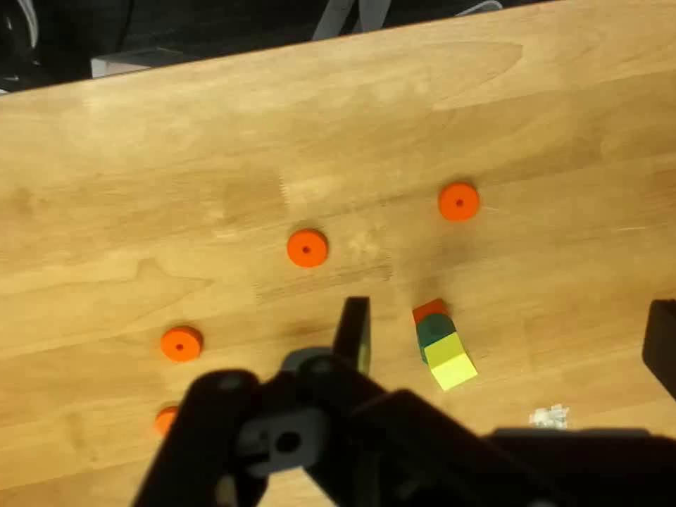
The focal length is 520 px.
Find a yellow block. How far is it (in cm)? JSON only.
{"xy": [451, 365], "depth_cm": 44.6}
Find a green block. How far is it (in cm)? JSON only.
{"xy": [434, 328], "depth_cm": 48.2}
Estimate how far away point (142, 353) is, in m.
0.505
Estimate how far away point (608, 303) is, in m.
0.558
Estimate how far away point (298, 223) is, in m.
0.474
